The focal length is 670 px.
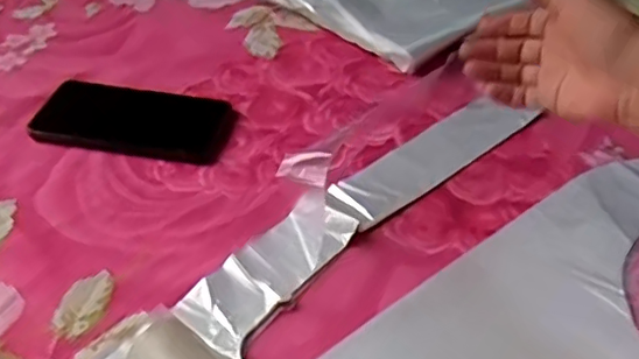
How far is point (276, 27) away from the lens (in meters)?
0.688

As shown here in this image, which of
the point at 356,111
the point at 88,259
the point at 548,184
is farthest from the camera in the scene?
the point at 356,111

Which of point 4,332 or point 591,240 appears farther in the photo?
point 591,240

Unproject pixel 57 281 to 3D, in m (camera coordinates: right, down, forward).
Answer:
(-0.177, 0.069, 0.451)

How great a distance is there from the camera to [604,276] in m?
0.449

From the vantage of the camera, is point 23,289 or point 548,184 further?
point 548,184

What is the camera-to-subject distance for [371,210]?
1.631 ft

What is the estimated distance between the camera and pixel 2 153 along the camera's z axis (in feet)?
1.779

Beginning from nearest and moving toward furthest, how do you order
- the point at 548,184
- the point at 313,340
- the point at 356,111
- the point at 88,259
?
the point at 313,340 → the point at 88,259 → the point at 548,184 → the point at 356,111

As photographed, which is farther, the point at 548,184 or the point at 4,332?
the point at 548,184

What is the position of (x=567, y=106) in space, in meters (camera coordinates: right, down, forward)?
(0.154, -0.045, 0.413)

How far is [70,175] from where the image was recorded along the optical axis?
1.720 feet

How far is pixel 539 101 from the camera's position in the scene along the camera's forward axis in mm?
434

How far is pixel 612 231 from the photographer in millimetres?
481

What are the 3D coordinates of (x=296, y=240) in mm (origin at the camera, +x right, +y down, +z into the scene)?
(-16, 43, 470)

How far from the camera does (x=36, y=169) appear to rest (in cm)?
52.9

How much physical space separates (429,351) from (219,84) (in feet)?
1.068

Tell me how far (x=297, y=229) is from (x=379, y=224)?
6.2 cm

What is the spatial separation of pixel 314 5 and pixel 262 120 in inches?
6.51

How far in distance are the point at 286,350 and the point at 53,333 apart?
0.148 metres

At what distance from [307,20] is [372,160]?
211 mm

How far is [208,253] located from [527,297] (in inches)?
8.62

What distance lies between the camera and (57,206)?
0.502m
